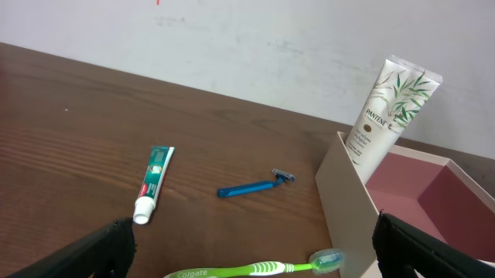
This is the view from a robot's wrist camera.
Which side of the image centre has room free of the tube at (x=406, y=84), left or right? left
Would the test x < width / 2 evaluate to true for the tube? no
